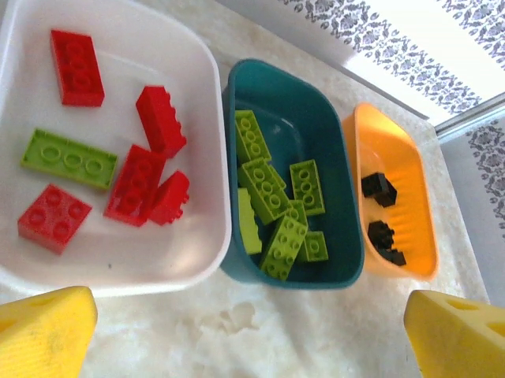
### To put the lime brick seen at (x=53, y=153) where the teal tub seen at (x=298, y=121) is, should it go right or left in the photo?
Right

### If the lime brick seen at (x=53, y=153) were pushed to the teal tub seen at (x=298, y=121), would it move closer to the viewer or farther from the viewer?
Farther

